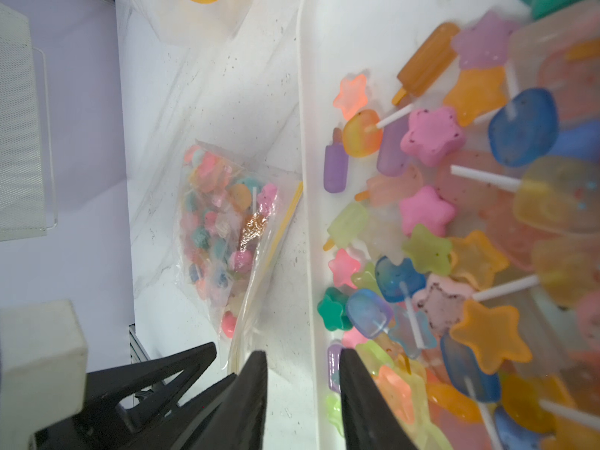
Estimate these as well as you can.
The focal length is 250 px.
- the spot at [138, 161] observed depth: 47.5 centimeters
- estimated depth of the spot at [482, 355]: 8.7 centimeters
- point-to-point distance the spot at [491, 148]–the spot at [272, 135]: 14.6 centimeters
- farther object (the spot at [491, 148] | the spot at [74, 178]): the spot at [74, 178]
